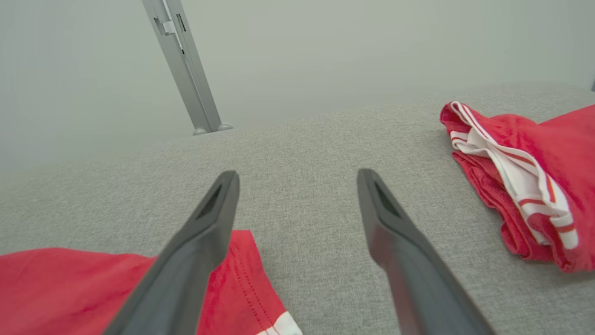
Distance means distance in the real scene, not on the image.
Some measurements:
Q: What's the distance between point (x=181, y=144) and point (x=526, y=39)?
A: approximately 0.747 meters
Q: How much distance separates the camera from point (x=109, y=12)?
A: approximately 0.588 meters
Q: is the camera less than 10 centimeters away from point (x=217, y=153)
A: no
